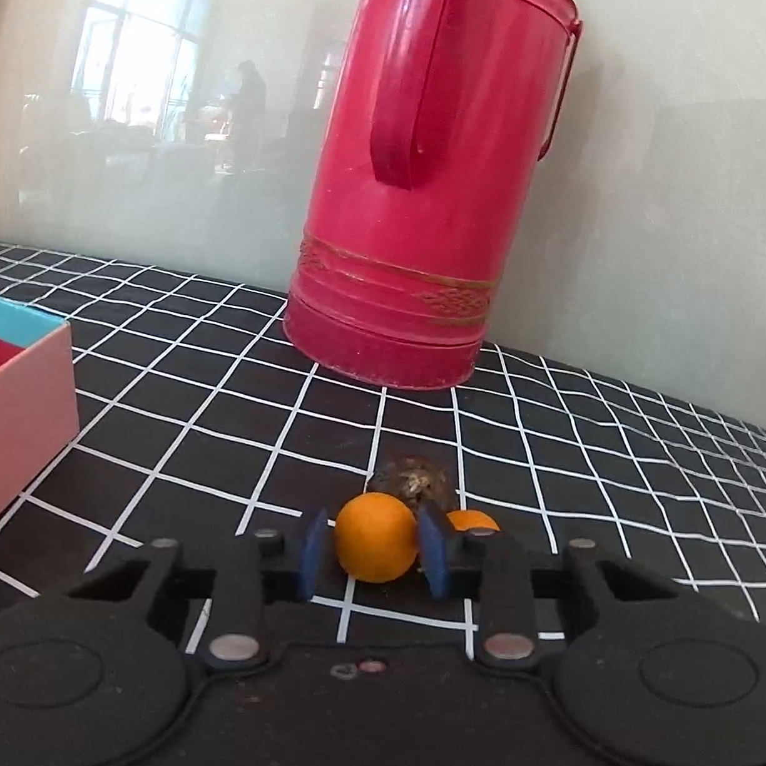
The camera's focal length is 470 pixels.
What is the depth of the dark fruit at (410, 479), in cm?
19.8
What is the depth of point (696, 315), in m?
0.39
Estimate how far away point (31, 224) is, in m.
0.39
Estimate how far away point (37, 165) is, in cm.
35.5
